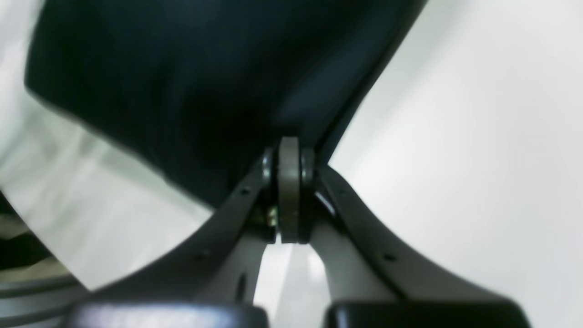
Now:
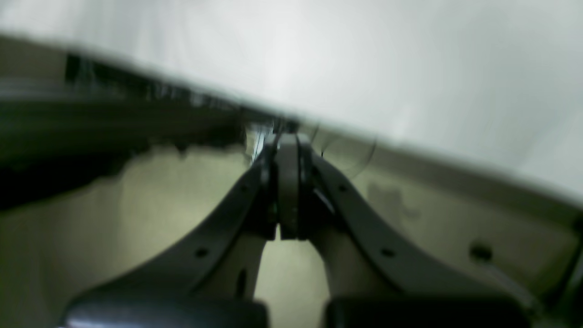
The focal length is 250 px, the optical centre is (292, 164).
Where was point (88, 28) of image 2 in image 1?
[76, 227]
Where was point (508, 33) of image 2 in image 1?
out of view
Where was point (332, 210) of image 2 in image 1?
on the gripper
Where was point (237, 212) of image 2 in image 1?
on the gripper
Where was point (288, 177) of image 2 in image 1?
moved
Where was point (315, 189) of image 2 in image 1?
on the gripper
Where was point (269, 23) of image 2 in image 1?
[305, 316]
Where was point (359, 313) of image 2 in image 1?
on the gripper
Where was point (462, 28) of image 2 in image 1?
out of view
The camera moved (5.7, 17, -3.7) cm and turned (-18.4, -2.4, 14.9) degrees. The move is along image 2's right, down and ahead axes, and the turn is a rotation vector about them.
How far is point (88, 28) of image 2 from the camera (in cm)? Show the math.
Match in image 1: (76, 227)
Lens distortion: small
Corrected for the turn = (76, 227) rotated by (18.4, 2.4, -14.9) degrees = (117, 193)
Parallax in y = 193 - 28 = 165 px
Pixels from centre = 193 - 164 = 29 px
Depth = (focal length * move down - pixels from centre * move ahead) / parallax = (250 * 17 - 29 * (-3.7)) / 165 = (4250 - (-107.3)) / 165 = 4357.3 / 165 = 26.4 cm
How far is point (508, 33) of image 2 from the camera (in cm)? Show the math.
Match in image 1: out of view, so can't triangulate
Estimated depth: about 20.3 cm
